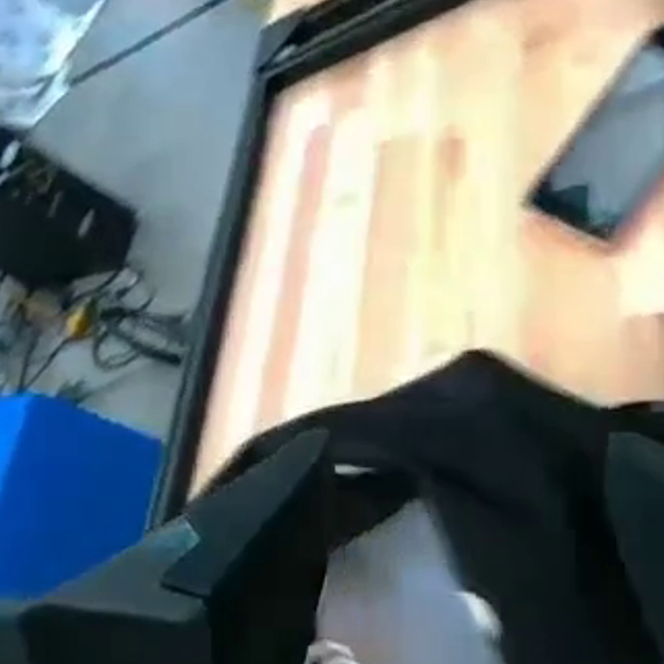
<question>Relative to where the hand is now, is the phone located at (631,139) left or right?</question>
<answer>Right.</answer>
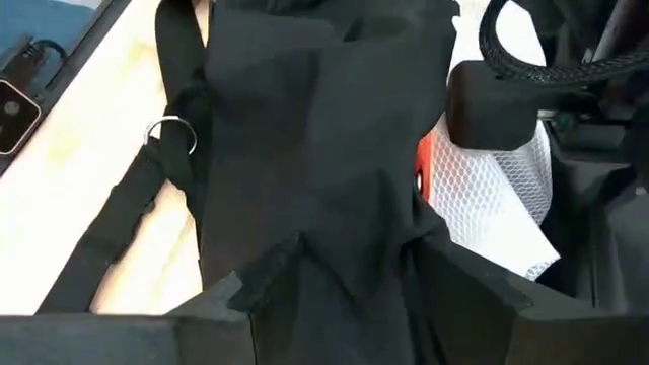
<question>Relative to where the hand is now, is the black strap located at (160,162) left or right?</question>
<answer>Left.</answer>
